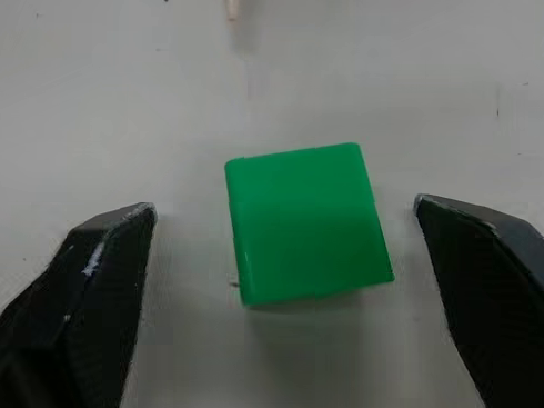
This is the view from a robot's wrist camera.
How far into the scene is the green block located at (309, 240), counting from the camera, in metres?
0.087 metres.
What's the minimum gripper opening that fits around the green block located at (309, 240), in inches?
1.2 inches.
